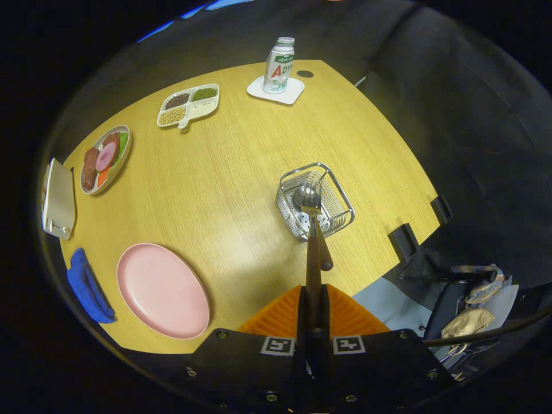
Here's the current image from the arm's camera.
the yellow wooden table at (232, 172) camera distance (cm): 33.9
the white coaster at (288, 96) z distance from camera (cm): 41.8
camera-to-point at (260, 135) distance (cm): 37.4
the point at (348, 263) compared to the point at (209, 120), nearer: point at (348, 263)
the point at (255, 144) depth (from camera) (cm): 36.5
the point at (211, 249) camera range (cm): 29.0
